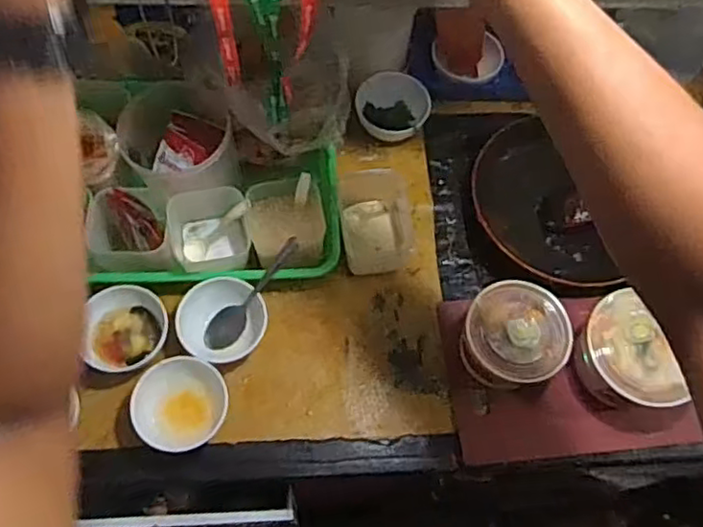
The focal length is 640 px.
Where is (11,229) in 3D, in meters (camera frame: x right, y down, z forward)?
(-0.145, -0.014, 0.273)

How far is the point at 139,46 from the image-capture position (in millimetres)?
737

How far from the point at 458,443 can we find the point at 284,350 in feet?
0.700

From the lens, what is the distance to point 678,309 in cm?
36.7

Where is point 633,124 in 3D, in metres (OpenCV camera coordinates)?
(0.155, -0.076, 0.353)

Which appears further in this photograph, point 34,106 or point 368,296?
point 368,296

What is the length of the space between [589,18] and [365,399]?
1.500ft

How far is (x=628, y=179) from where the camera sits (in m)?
0.361

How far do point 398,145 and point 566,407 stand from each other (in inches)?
14.92

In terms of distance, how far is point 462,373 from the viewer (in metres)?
0.724

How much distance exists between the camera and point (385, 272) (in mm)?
746

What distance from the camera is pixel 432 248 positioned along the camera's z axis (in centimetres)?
77.6

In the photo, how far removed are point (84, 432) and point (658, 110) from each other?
588 millimetres

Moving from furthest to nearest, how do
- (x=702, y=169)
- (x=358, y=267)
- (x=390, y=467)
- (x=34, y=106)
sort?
(x=358, y=267) → (x=390, y=467) → (x=702, y=169) → (x=34, y=106)

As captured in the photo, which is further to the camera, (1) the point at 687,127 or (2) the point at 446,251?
(2) the point at 446,251

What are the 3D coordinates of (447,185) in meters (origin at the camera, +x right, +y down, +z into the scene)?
(0.120, -0.098, 0.807)

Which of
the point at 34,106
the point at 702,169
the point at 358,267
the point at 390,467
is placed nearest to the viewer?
the point at 34,106

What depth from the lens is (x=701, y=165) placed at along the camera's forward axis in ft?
1.118

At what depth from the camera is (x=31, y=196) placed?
26.9cm

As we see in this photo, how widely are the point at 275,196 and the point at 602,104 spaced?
42.4 cm

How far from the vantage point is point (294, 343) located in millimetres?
716

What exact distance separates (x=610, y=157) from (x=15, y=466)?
35.3cm
